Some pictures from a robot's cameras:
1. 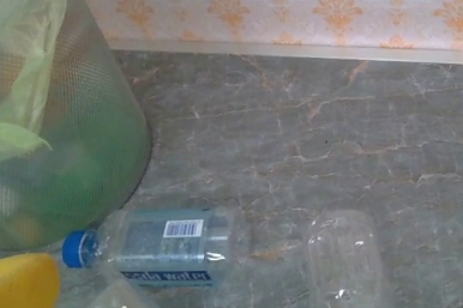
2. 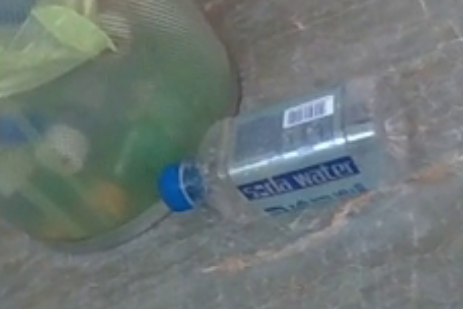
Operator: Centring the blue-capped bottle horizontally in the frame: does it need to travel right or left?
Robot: Left.
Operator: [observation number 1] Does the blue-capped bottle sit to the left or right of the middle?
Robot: Left.
